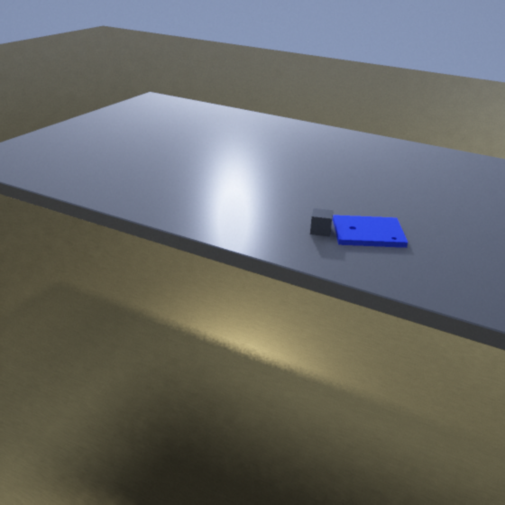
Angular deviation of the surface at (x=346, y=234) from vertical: 89 degrees
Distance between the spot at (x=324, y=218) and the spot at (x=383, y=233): 11.0 centimetres
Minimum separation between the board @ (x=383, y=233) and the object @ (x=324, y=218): 0.6 centimetres
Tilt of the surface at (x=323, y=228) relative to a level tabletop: 90 degrees
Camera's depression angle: 29 degrees
